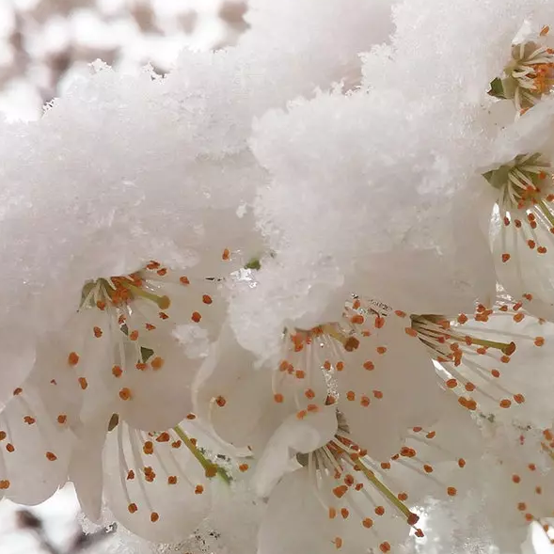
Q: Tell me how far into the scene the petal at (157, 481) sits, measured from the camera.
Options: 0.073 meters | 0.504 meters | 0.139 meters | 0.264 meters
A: 0.139 meters
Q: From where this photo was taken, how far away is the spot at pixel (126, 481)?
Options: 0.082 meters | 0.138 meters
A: 0.138 meters
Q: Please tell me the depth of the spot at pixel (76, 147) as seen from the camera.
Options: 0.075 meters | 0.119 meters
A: 0.119 meters
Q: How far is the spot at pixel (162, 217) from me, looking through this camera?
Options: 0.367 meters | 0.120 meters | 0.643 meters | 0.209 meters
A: 0.120 meters
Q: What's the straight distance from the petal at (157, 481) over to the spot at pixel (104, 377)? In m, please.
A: 0.018 meters
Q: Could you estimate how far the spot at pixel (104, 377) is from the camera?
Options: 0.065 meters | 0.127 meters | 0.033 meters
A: 0.127 meters
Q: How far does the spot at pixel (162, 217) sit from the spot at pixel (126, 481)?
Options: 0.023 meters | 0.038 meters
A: 0.038 meters
